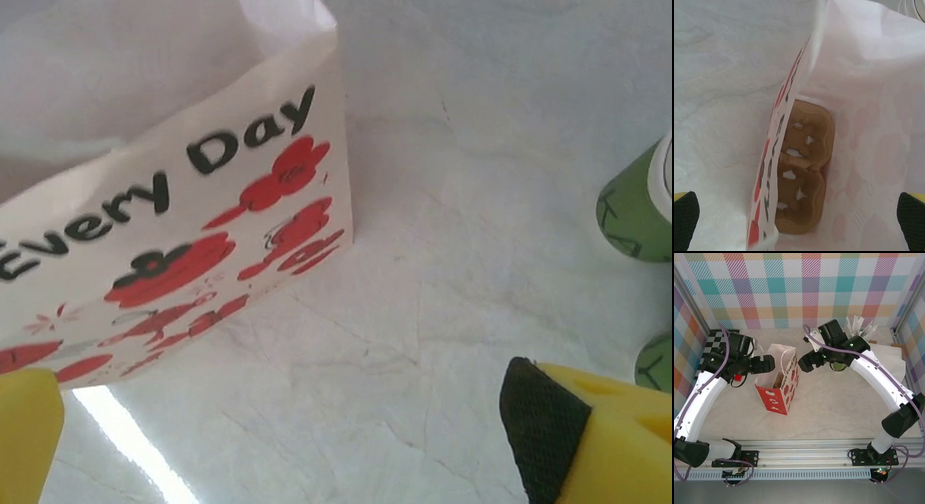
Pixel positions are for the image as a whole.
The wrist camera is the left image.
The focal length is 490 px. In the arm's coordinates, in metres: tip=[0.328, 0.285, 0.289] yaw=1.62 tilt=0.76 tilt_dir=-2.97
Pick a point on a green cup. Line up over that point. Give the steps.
Green cup: pixel (638, 204)
Where the gripper would land: (326, 365)
Error right in the image ≈ 0.185 m
Error up in the image ≈ 0.089 m
Image right, in the arm's axes = (cos(yaw), sin(yaw)) = (cos(1.62), sin(1.62)) = (-0.049, 0.999)
Image up, in the arm's axes = (-sin(yaw), cos(yaw)) = (-0.999, -0.049)
Move = error right × image right + error up × image up = 0.185 × (-0.049, 0.999) + 0.089 × (-0.999, -0.049) = (-0.098, 0.180) m
Goal = tip + move = (0.328, 0.285) + (-0.098, 0.180) = (0.230, 0.465) m
Length of the move = √((-0.098)² + 0.180²) = 0.205 m
Lined up already (within 0.02 m)? 0.205 ≥ 0.02, so no
